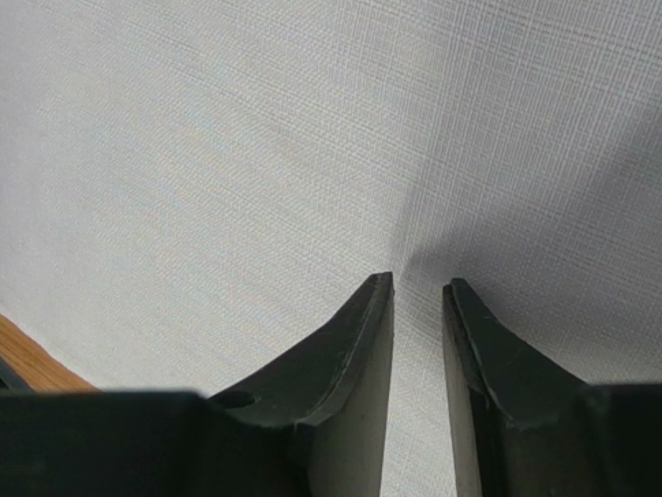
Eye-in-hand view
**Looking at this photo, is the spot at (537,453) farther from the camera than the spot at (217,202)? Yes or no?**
no

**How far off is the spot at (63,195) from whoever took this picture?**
239 millimeters

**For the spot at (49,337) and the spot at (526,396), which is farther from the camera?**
the spot at (49,337)

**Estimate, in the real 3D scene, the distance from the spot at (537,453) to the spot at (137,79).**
177 millimeters

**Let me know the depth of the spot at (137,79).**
191 millimeters

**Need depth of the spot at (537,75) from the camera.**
117 millimeters

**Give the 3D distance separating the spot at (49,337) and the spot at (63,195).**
82 millimeters

